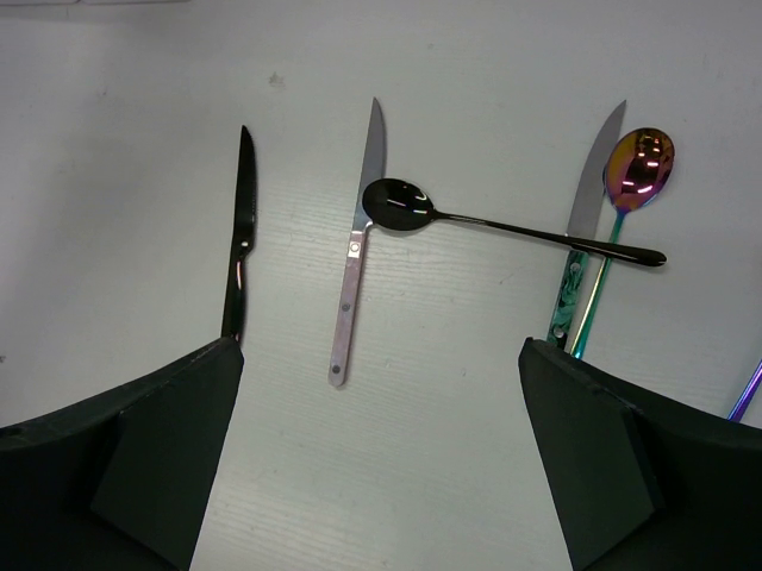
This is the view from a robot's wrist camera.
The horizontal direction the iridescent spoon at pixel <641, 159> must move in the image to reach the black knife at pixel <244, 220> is left.
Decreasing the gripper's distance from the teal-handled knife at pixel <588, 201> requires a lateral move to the right.
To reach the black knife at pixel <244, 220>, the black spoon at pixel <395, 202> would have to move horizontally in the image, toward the left.
